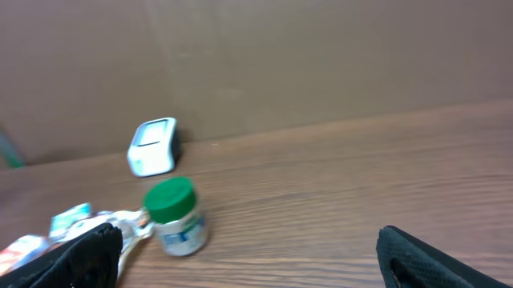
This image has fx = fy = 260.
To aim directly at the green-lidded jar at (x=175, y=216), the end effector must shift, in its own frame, down.
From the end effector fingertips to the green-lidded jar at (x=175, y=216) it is 24.0 cm.
